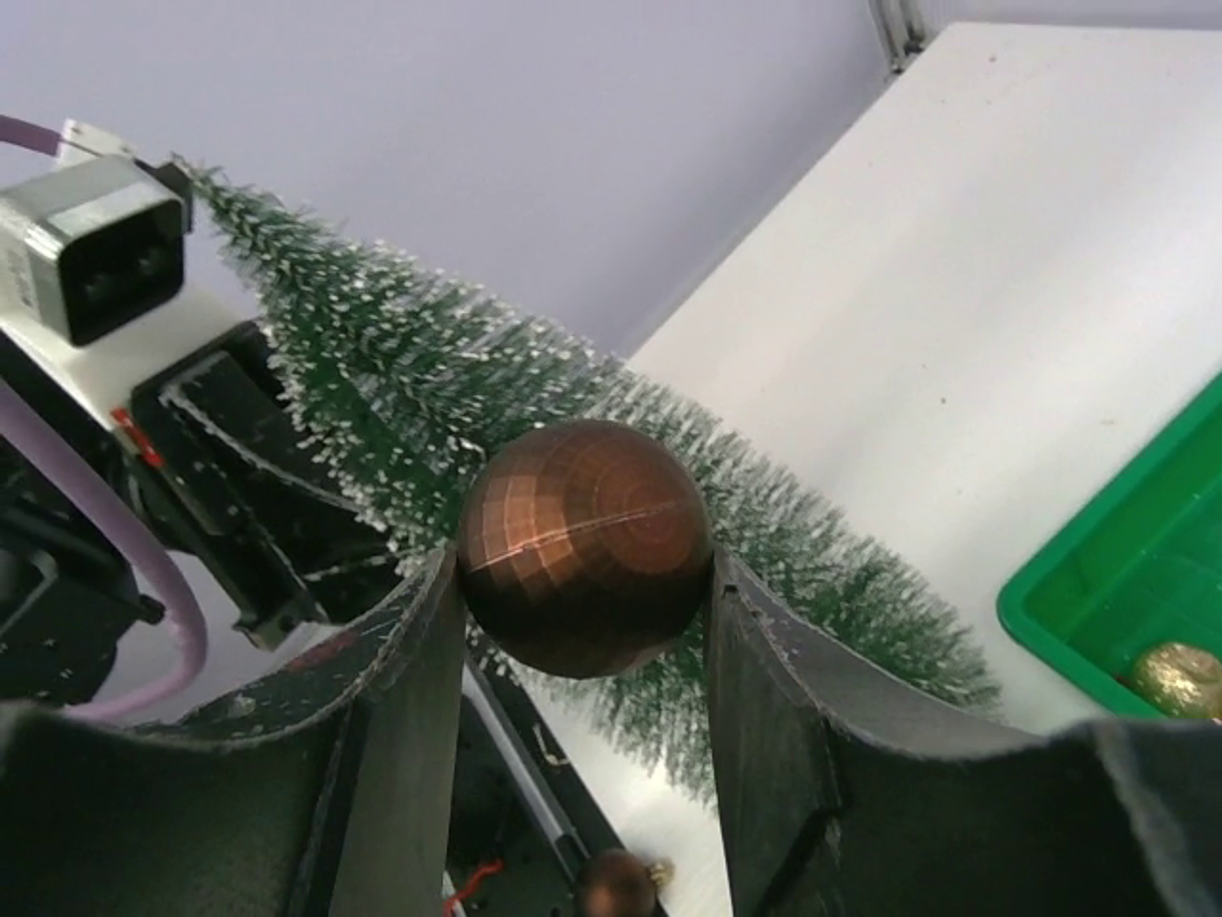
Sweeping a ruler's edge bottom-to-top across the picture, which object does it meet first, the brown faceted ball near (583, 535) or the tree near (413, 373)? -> the brown faceted ball
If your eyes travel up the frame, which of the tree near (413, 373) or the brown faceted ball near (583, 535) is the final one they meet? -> the tree
